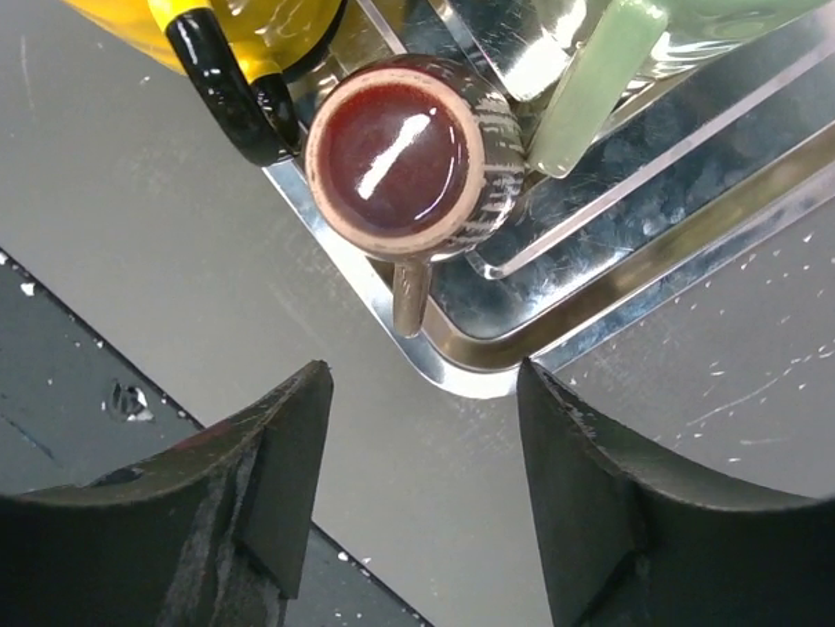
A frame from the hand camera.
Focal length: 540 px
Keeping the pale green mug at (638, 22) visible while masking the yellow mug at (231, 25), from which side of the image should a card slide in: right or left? left
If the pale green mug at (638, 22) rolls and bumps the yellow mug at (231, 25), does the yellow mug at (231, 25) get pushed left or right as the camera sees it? left
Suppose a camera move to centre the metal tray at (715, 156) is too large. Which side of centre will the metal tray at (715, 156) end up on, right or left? left
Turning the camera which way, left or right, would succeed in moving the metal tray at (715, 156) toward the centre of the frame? right
